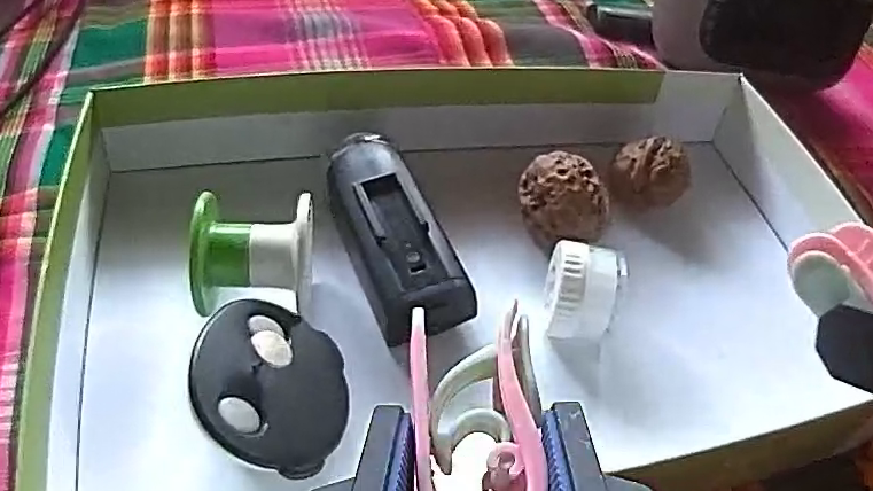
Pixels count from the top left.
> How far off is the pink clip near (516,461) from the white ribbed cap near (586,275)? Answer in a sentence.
Measured in 3D, the distance from the white ribbed cap near (586,275) to the pink clip near (516,461) is 79 mm.
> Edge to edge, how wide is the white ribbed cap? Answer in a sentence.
The width across the white ribbed cap works out to 20 mm.
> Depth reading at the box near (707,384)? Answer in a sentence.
Relative to the camera, the box near (707,384) sits at a depth of 197 mm.
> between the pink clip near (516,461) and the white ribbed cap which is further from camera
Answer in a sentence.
As for the pink clip near (516,461) and the white ribbed cap, the farther away is the white ribbed cap.
